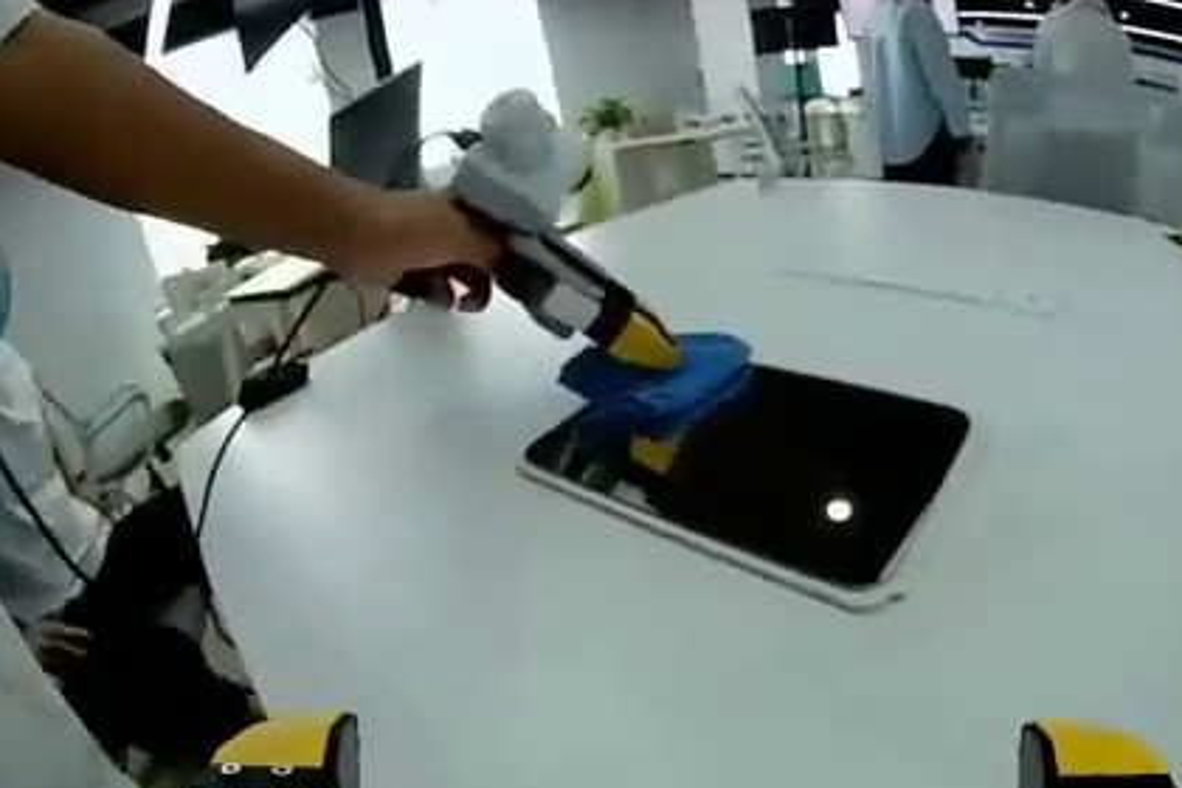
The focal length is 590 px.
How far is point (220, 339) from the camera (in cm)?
155.4
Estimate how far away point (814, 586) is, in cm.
23.1
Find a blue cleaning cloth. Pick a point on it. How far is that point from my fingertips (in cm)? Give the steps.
Where the fingertips would meet: at (713, 700), depth ≈ 12.8 cm
Blue cleaning cloth: at (631, 398), depth ≈ 35.2 cm
Ahead = object depth - fingertip depth = 35.2 - 12.8 = 22.4 cm
Right of the fingertips ≈ -3.1 cm
Down from the fingertips ≈ -9.1 cm
Straight-line distance = √(ahead² + right² + down²) = √(22.4² + (-3.1)² + (-9.1)²) = 24.4 cm
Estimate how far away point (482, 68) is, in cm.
408.0
